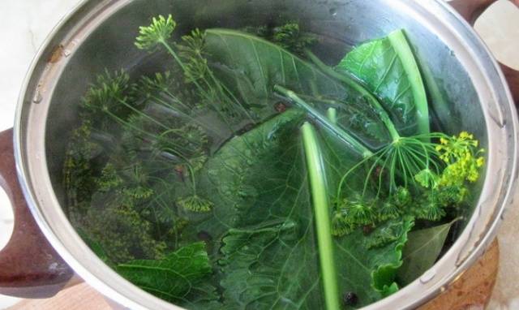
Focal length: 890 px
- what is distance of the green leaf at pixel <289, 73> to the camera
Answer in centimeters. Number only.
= 48.0
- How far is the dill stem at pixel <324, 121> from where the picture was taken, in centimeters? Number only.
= 46.4
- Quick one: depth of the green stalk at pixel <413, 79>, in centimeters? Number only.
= 46.4
